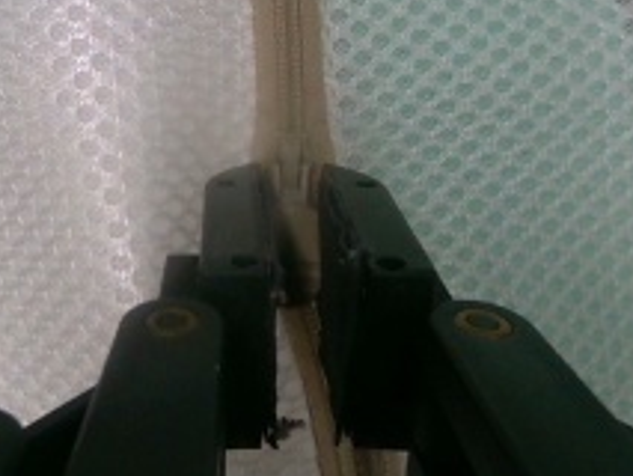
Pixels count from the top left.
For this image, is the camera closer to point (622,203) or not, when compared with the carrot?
I don't see any carrot in this image.

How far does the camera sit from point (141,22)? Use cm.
Looks like 11.9 cm.

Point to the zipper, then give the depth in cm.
(283,16), 10.6 cm

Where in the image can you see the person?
I don't see any person in this image.

